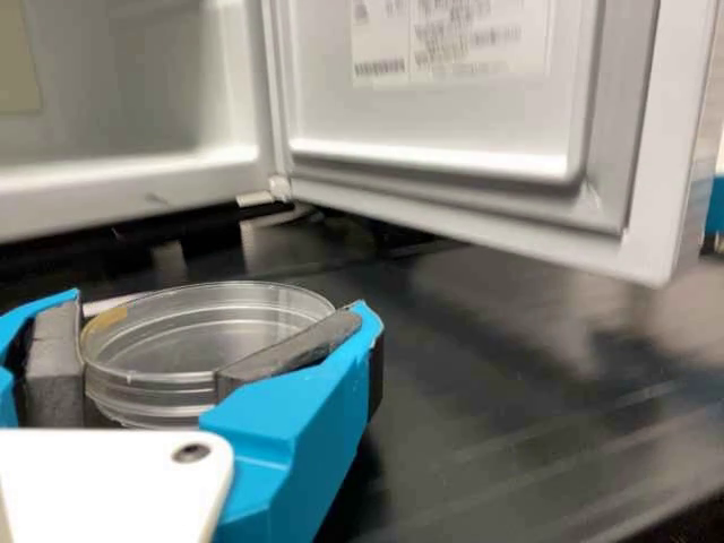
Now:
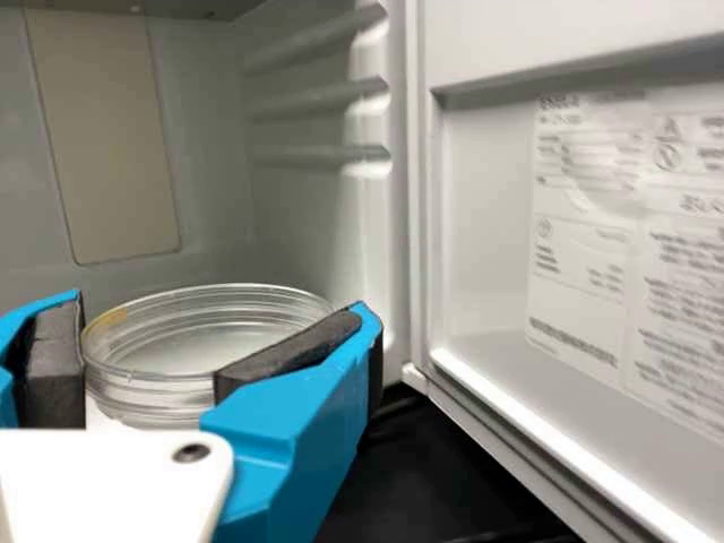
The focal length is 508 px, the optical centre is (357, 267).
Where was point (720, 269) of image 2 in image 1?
out of view
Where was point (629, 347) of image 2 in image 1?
[410, 46]
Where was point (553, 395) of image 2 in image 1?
[373, 121]
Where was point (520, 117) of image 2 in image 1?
out of view
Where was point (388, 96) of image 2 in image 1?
out of view
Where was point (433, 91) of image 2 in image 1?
out of view
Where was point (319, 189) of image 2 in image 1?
[183, 32]
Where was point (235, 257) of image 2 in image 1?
[105, 124]
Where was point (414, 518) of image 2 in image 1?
[281, 258]
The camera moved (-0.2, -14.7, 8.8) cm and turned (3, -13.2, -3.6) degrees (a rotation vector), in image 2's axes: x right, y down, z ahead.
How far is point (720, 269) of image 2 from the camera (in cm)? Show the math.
Match in image 1: out of view, so can't triangulate
Depth by eye ≈ 17.2 cm
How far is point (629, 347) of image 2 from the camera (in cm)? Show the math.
Match in image 1: (410, 46)
Lens distortion: small
With the camera's turn undone = (410, 46) rotated by (-3, 13.2, 3.6) degrees = (545, 73)
Shift in y = 73 - 347 = -274 px
Pixels from centre = 73 - 267 = -194 px
Depth = (focal length * move down - pixels from centre * move ahead) / shift = (508 * (-14.7) - (-194) * 8.8) / (-274) = (-7467.6 - (-1707.2)) / (-274) = -5760.4 / (-274) = 21.0 cm
